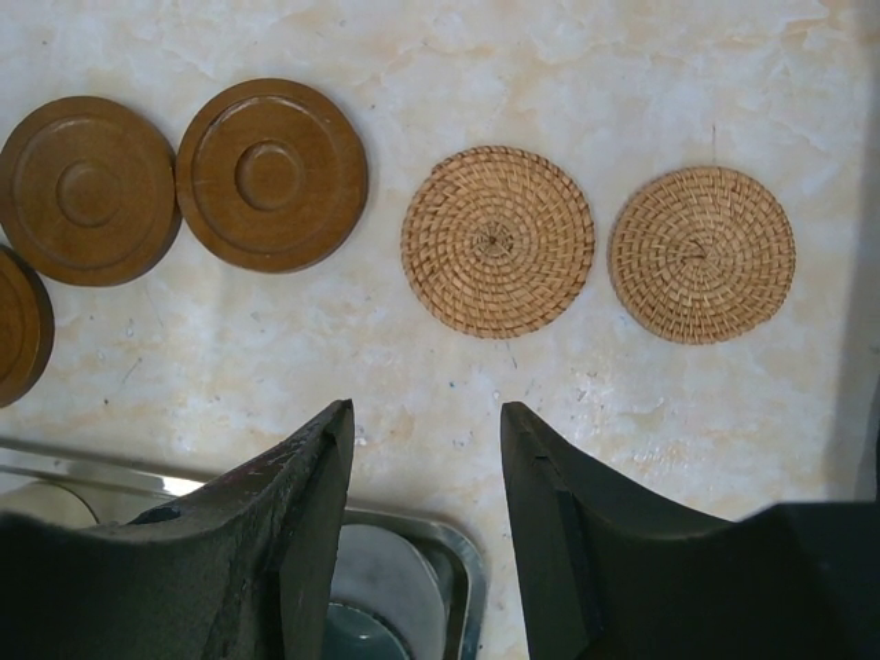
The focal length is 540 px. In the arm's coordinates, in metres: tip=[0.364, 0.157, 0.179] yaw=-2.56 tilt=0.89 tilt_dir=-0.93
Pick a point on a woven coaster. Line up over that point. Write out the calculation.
Woven coaster: at (497, 246)
Where the gripper would land: (450, 372)
Offset right in the image ≈ 0.026 m
Offset up in the image ≈ 0.072 m
Image right, in the arm's axes = (cos(yaw), sin(yaw)) = (cos(-2.56), sin(-2.56)) = (-0.836, -0.549)
Image up, in the arm's axes = (-sin(yaw), cos(yaw)) = (0.549, -0.836)
Move = offset right × image right + offset up × image up = 0.026 × (-0.836, -0.549) + 0.072 × (0.549, -0.836) = (0.018, -0.074) m
Goal = tip + move = (0.364, 0.157) + (0.018, -0.074) = (0.382, 0.083) m
Length of the move = √(0.018² + (-0.074)²) = 0.076 m
Lined up to begin with (within 0.02 m)? 0.076 ≥ 0.02, so no
